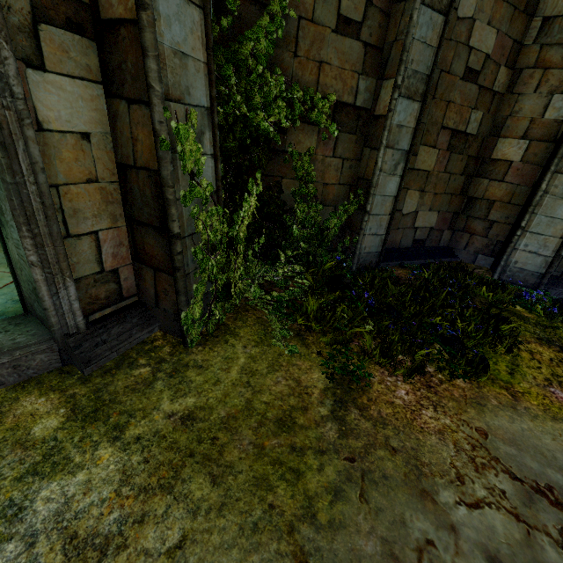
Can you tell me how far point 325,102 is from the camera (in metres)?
4.52

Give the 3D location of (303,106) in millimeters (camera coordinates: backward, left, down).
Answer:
(-4426, -339, -2745)

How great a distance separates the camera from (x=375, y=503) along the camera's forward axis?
2064mm

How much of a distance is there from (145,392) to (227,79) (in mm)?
3633

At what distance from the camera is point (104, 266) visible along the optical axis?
2971mm

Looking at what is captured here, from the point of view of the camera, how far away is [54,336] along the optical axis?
2713 millimetres

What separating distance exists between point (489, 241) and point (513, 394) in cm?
506

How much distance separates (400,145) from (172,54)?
13.2ft

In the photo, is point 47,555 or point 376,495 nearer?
point 47,555

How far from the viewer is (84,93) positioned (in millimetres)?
2391

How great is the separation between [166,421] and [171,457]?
340 mm

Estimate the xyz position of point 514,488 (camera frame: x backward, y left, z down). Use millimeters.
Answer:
(-2316, -1915, 1705)

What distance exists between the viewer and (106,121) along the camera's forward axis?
2.60 meters

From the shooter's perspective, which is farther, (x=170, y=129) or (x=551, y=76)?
(x=551, y=76)

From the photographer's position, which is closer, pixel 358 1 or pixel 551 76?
pixel 358 1

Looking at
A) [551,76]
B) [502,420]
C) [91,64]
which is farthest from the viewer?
[551,76]

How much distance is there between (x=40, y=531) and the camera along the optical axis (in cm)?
177

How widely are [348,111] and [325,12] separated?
52.7 inches

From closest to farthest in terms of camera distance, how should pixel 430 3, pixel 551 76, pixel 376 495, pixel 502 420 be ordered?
pixel 376 495
pixel 502 420
pixel 430 3
pixel 551 76

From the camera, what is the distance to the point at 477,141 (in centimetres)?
645

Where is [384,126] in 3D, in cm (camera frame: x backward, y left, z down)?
(-470, -173, -259)

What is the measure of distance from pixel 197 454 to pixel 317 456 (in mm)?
967

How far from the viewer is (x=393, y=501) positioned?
209cm
